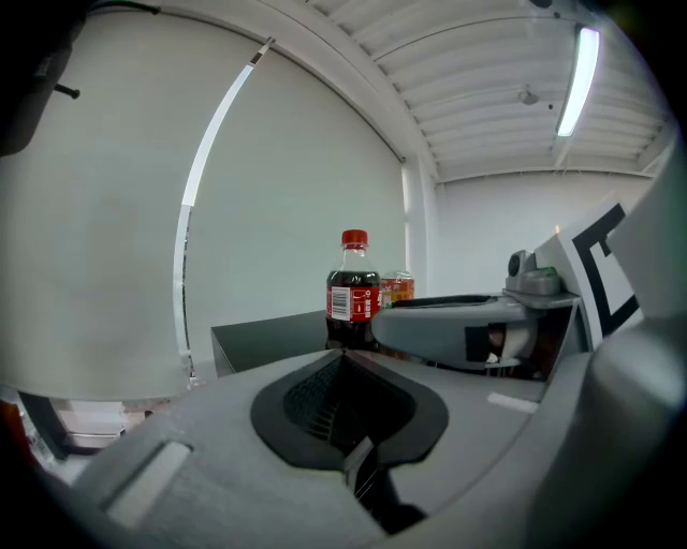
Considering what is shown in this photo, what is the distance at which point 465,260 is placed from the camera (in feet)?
7.026

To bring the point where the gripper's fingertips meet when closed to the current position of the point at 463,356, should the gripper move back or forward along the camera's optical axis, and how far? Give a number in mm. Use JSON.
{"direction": "back", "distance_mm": 48}

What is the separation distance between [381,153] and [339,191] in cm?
86.7

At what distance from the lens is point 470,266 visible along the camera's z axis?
2097 millimetres

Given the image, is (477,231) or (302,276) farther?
(477,231)

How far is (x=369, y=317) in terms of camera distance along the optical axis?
0.153 m

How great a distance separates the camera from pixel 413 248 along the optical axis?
1.687m

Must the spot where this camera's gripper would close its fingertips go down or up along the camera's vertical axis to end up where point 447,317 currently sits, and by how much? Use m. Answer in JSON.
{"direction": "up", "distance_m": 0.031}

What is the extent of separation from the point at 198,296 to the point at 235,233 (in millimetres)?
249

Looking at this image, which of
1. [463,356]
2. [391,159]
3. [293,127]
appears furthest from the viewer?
[391,159]

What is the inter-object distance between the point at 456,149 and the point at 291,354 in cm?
291.8

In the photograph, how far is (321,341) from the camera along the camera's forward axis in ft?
0.888

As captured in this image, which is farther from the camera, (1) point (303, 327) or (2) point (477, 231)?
(2) point (477, 231)

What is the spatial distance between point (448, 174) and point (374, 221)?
214.8cm

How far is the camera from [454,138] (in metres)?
1.512

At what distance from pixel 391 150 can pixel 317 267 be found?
1.647 metres

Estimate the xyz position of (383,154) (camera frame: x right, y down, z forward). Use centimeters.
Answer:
(40.0, -114.7, 135.8)

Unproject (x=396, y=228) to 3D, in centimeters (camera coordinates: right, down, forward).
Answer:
(52.0, -41.8, 149.7)

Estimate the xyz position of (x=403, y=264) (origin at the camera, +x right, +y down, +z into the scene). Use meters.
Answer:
(0.625, -0.080, 1.620)

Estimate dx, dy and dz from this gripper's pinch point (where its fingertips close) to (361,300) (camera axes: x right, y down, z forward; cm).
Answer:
(0.9, -2.6, 4.1)

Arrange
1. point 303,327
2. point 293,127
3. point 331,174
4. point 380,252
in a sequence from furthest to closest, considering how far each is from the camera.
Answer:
point 380,252 → point 331,174 → point 293,127 → point 303,327

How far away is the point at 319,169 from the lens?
777 millimetres

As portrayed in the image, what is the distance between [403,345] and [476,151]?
2.993 meters

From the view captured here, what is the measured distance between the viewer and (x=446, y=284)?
2.304 meters

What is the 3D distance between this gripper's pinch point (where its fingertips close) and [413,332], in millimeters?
46

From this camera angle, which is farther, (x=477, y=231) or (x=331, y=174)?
(x=477, y=231)

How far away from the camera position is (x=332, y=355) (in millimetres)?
98
